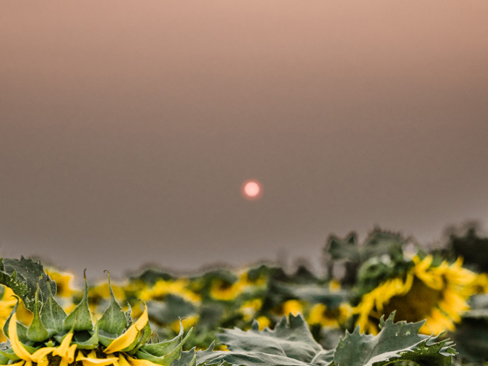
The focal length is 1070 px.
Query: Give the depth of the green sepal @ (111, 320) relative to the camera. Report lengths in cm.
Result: 84.6 centimetres
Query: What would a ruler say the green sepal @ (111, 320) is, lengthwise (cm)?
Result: 5.3 centimetres
